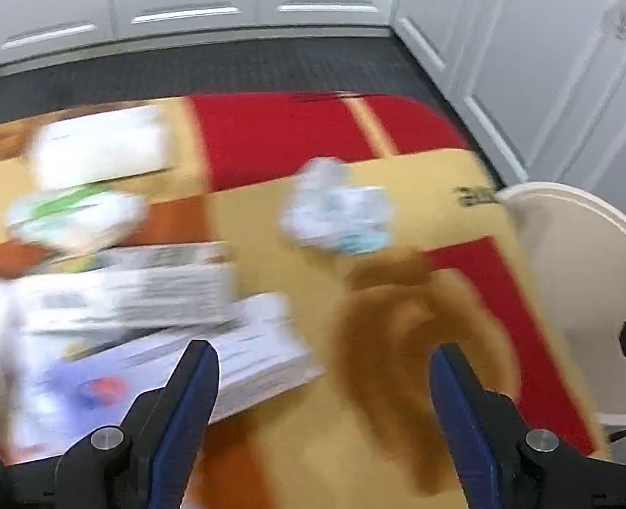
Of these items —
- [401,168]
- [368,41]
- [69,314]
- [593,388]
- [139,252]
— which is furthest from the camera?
[368,41]

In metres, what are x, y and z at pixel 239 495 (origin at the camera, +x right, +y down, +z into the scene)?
(-0.034, 0.110, 0.185)

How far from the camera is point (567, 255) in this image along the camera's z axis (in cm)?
47.9

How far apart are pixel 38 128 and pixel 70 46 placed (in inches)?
45.79

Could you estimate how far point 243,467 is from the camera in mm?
194

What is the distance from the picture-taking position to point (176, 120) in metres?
0.326

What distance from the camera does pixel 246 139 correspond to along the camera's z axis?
1.049 ft

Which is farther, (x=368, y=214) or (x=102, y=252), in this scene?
(x=368, y=214)

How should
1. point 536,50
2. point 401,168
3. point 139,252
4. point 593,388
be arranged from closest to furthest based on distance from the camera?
point 139,252, point 401,168, point 593,388, point 536,50

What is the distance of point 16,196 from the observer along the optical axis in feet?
0.883

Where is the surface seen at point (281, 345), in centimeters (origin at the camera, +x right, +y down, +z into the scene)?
(-1.5, 4.2, 20.9)

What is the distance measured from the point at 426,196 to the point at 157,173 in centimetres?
18.4

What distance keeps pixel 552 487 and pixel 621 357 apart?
1.661 feet

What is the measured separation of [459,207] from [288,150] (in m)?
0.127

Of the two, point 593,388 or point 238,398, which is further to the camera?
point 593,388

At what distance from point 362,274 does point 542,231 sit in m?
0.309

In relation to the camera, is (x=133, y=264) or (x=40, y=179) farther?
(x=40, y=179)

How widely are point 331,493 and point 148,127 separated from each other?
23.0 centimetres

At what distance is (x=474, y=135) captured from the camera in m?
1.088

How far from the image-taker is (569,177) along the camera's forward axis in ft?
2.590

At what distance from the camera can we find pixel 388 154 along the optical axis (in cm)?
32.5

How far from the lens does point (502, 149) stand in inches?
38.62

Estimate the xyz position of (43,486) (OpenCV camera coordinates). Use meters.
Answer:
(-0.050, 0.043, 0.066)
